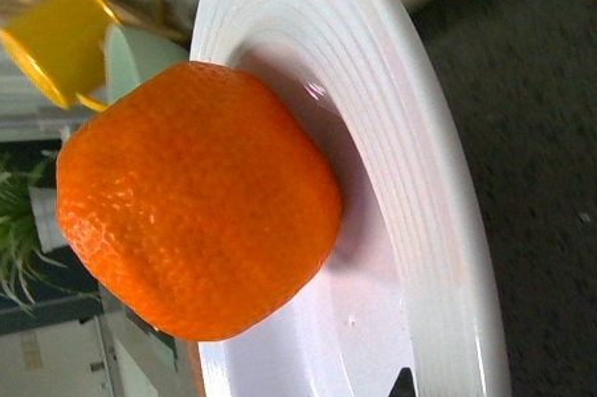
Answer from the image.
Prompt: the orange at pixel (200, 199) how wide
In cm, please. Round it. Format: JSON
Response: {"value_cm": 6}

